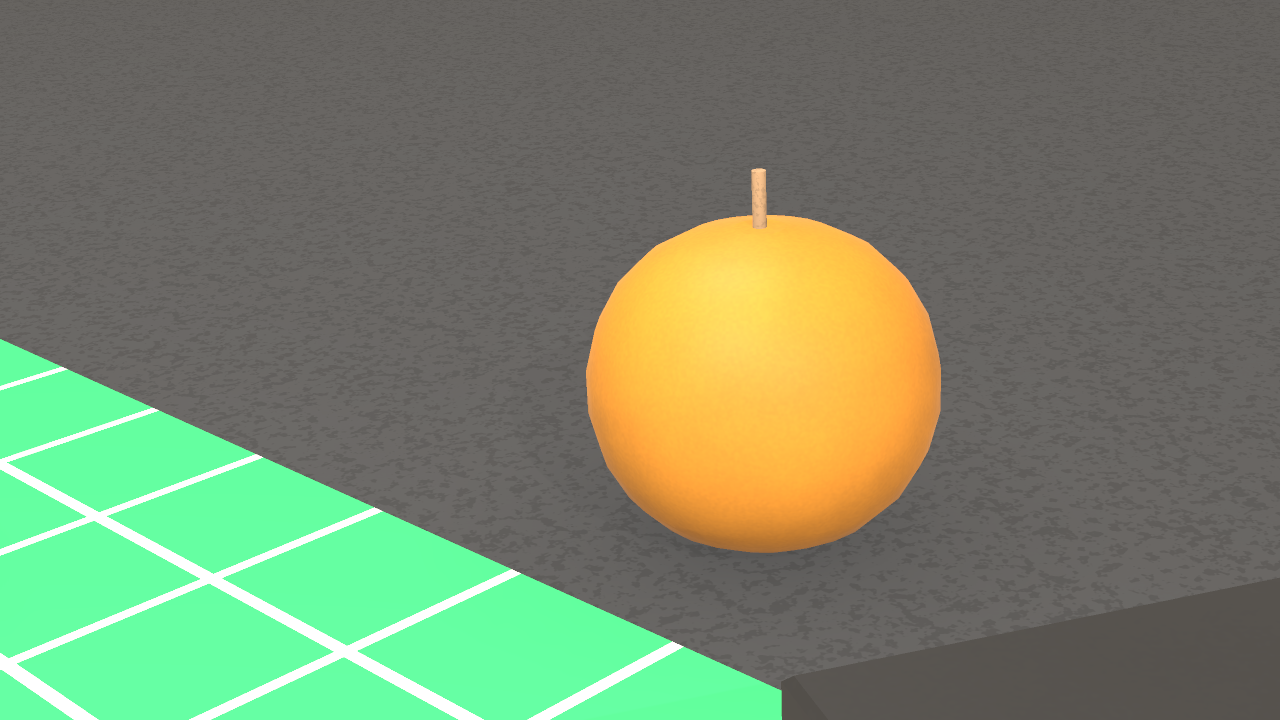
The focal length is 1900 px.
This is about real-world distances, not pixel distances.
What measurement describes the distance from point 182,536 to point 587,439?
0.086 meters

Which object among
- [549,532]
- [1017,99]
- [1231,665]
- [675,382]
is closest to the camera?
[1231,665]

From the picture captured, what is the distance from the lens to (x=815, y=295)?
0.316 metres

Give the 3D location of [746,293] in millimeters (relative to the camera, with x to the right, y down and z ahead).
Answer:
(18, -11, 315)

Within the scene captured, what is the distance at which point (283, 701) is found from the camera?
0.301 meters

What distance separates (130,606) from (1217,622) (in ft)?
0.734

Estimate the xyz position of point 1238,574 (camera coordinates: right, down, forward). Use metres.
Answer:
(0.103, 0.037, 0.328)

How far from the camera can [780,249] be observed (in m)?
0.323

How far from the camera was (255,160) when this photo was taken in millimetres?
626

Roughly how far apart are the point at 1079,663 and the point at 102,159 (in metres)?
0.537

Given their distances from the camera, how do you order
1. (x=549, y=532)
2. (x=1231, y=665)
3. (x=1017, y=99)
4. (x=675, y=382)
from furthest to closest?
(x=1017, y=99), (x=549, y=532), (x=675, y=382), (x=1231, y=665)

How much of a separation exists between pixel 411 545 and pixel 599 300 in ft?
0.459

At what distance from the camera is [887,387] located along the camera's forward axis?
1.041ft

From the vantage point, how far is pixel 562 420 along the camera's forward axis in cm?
40.6

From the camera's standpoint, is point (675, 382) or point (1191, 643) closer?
point (1191, 643)

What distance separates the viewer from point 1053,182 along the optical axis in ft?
1.842

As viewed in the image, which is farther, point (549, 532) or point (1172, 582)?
point (549, 532)

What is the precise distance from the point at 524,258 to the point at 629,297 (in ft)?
0.619

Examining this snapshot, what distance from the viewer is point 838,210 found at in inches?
21.41

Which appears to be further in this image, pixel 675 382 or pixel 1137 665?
pixel 675 382

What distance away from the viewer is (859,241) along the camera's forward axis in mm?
336

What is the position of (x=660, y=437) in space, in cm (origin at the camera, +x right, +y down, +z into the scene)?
(0.3, 1.3, 31.9)

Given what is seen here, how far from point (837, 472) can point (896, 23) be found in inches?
20.12
